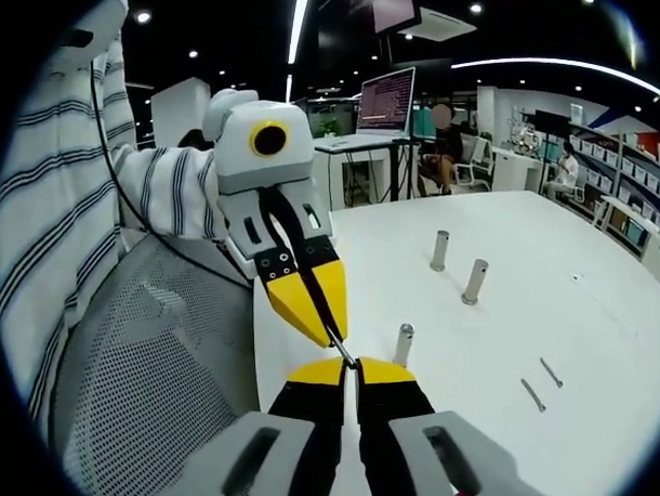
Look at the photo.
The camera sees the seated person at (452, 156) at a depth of 74.2 inches.
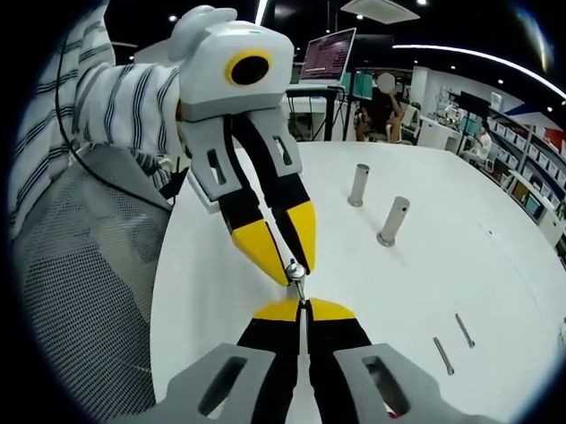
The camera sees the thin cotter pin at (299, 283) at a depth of 4.8 inches.
